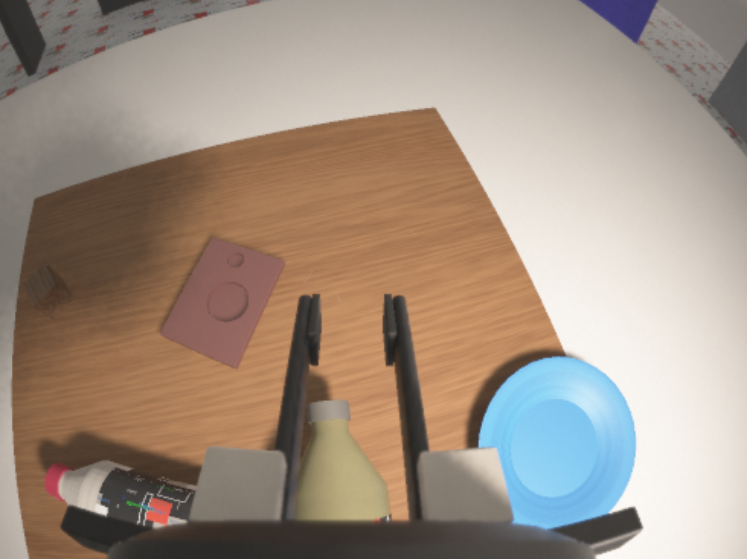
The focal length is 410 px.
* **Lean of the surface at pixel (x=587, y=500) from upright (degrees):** 63
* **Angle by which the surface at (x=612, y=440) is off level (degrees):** 27
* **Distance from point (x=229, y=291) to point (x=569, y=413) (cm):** 31.9
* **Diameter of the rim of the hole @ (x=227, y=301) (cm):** 3.8
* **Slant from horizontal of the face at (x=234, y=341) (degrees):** 0
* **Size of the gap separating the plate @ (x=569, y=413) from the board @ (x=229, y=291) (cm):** 19.9
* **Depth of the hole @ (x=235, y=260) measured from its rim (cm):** 0.5
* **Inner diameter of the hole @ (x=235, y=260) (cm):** 1.6
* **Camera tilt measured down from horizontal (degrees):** 63
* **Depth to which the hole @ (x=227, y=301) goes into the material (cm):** 0.5
